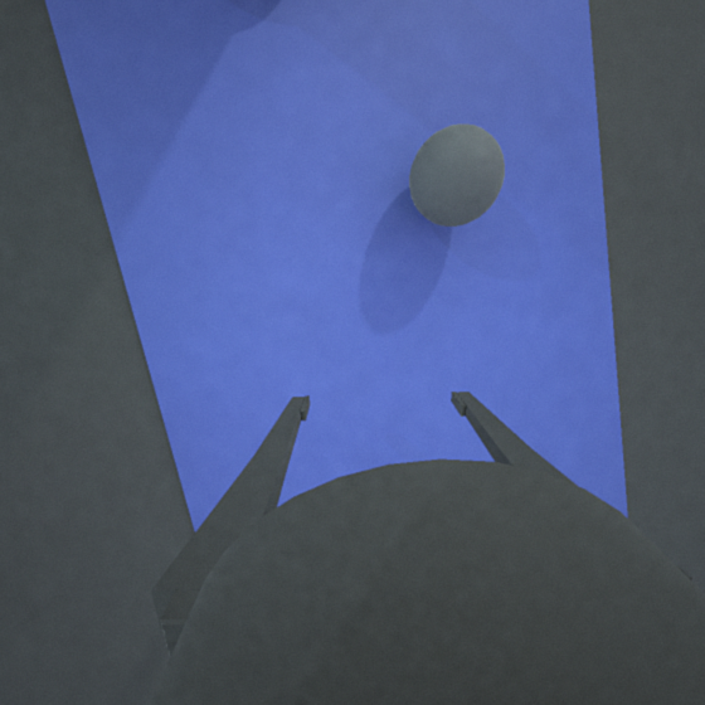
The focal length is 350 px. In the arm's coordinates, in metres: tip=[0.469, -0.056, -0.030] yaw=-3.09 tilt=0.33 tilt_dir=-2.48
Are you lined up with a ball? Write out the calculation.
Ball: at (457, 175)
Where the gripper would land: (350, 378)
Error right in the picture ≈ 0.041 m
Error up in the picture ≈ 0.097 m
Picture right, in the arm's axes = (cos(yaw), sin(yaw)) = (cos(-3.09), sin(-3.09)) = (-0.999, -0.052)
Picture up, in the arm's axes = (-sin(yaw), cos(yaw)) = (0.052, -0.999)
Move = error right * picture right + error up * picture up = 0.041 * (-0.999, -0.052) + 0.097 * (0.052, -0.999) = (-0.036, -0.099) m
Goal = tip + move = (0.469, -0.056) + (-0.036, -0.099) = (0.433, -0.155) m
Distance to move = sqrt((-0.036)^2 + (-0.099)^2) = 0.105 m
Lined up (within 0.02 m)? 0.105 >= 0.02, so no
